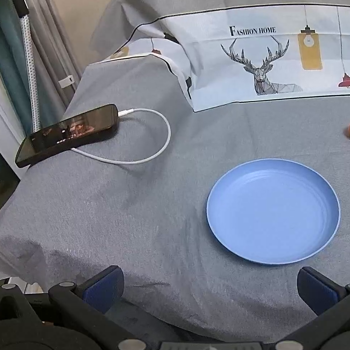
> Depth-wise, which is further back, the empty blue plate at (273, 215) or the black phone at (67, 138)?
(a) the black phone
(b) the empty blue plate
b
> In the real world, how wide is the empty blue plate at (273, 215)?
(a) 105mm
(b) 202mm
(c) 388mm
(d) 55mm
b
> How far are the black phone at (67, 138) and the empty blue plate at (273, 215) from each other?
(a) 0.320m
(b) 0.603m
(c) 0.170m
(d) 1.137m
a
